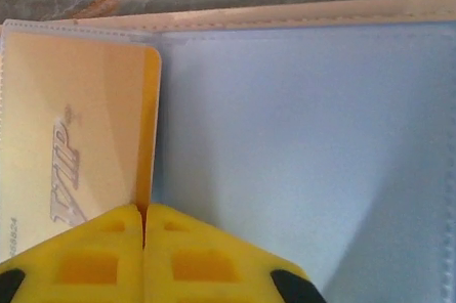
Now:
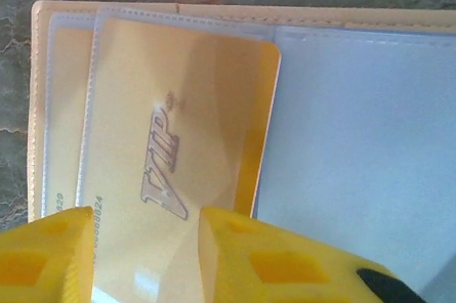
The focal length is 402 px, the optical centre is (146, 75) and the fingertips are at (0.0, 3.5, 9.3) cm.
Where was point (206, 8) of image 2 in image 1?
[101, 21]
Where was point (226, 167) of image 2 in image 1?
[122, 179]
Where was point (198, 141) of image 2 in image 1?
[95, 154]
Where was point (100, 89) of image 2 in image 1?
[8, 110]
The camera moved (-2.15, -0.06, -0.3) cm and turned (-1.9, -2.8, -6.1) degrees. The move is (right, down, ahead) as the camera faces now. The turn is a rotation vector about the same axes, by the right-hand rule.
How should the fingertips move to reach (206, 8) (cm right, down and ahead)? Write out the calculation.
Match in image 1: (101, 21)
Lens distortion: small
With the camera's turn undone = (101, 21) rotated by (1.9, 2.8, 6.1) degrees = (127, 4)
Parallax in x = 127 - 206 = -79 px
Pixels from centre = 127 - 146 = -19 px
Depth = (focal length * move right - pixels from centre * move ahead) / parallax = (402 * (-2.15) - (-19) * (-0.3)) / (-79) = (-864.3 - 5.7) / (-79) = -870 / (-79) = 11.0 cm
Right of the camera = (x - centre x) * depth / focal length = (206 - 146) * 11.0 / 402 = 1.6 cm
Down from the camera = (y - centre y) * depth / focal length = (8 - 75) * 11.0 / 402 = -1.8 cm
From the fingertips = (right, down, depth) - fingertips = (1.6, -1.8, 11.0) - (0.0, 3.5, 9.3) = (1.6, -5.3, 1.7) cm
If I closed now, would that point be between the fingertips? no
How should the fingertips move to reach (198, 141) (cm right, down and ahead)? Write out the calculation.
Match in image 1: (95, 154)
Lens distortion: small
With the camera's turn undone = (95, 154) rotated by (1.9, 2.8, 6.1) degrees = (108, 135)
Parallax in x = 108 - 198 = -90 px
Pixels from centre = 108 - 146 = -38 px
Depth = (focal length * move right - pixels from centre * move ahead) / parallax = (402 * (-2.15) - (-38) * (-0.3)) / (-90) = (-864.3 - 11.4) / (-90) = -875.7 / (-90) = 9.7 cm
Right of the camera = (x - centre x) * depth / focal length = (198 - 146) * 9.7 / 402 = 1.3 cm
Down from the camera = (y - centre y) * depth / focal length = (141 - 75) * 9.7 / 402 = 1.6 cm
From the fingertips = (right, down, depth) - fingertips = (1.3, 1.6, 9.7) - (0.0, 3.5, 9.3) = (1.3, -1.9, 0.4) cm
If I closed now, would that point be between the fingertips? maybe
